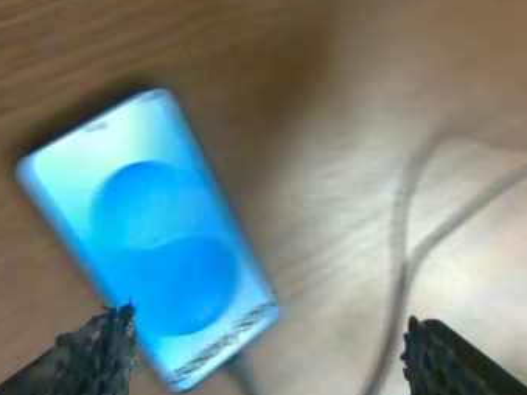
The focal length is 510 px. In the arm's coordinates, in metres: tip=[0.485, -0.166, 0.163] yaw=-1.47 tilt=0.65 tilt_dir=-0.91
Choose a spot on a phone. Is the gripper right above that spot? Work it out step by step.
Phone: at (117, 181)
Going straight down, the gripper lands at: (86, 196)
Gap right in the image ≈ 0.014 m
Gap up in the image ≈ 0.007 m
Image right, in the arm's axes = (cos(yaw), sin(yaw)) = (cos(-1.47), sin(-1.47)) = (0.101, -0.995)
Image up, in the arm's axes = (-sin(yaw), cos(yaw)) = (0.995, 0.101)
Move = gap right × image right + gap up × image up = 0.014 × (0.101, -0.995) + 0.007 × (0.995, 0.101) = (0.008, -0.013) m
New position = tip + move = (0.485, -0.166) + (0.008, -0.013) = (0.493, -0.179) m
Distance to move = √(0.008² + (-0.013)²) = 0.015 m
Lined up (within 0.02 m)? 0.015 < 0.02, so yes
